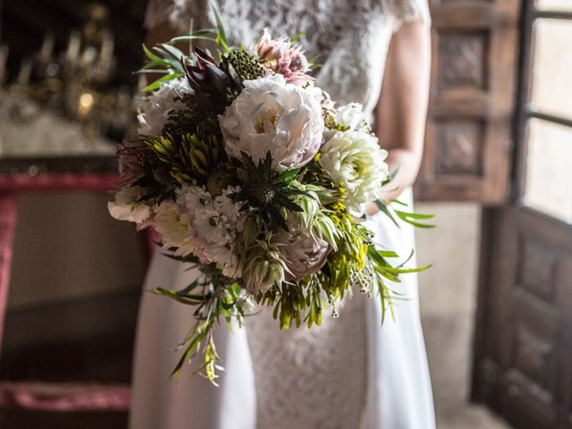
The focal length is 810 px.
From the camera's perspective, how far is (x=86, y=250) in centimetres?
447

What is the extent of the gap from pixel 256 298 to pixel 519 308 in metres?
2.19

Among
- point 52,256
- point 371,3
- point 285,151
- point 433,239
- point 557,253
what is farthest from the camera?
point 52,256

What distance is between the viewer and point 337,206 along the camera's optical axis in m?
1.22

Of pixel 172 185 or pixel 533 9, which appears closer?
pixel 172 185

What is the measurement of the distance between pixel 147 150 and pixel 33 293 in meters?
3.31

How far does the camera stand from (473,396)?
3527 mm

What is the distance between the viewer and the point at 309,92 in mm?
1200

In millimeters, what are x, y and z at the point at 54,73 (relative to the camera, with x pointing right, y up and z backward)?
(-1237, 753, -4340)

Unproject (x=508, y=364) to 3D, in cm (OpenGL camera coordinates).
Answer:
(90, -61, -330)

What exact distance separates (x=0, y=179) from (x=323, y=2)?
1.62 m

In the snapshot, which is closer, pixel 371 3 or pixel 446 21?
pixel 371 3

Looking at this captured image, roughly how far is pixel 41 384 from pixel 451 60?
2.14 metres

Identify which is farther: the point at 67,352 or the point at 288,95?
the point at 67,352

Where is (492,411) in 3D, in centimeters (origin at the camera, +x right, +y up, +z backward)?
(87, -83, -342)

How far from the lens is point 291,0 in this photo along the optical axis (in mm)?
1696

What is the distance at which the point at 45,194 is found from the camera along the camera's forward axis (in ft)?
14.2

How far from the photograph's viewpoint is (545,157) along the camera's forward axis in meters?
3.10

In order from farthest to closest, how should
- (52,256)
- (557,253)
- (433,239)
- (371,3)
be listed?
1. (52,256)
2. (433,239)
3. (557,253)
4. (371,3)

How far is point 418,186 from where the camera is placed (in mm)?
3086

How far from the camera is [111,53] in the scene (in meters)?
4.42

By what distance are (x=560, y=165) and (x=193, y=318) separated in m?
1.83

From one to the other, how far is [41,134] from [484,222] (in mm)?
2437
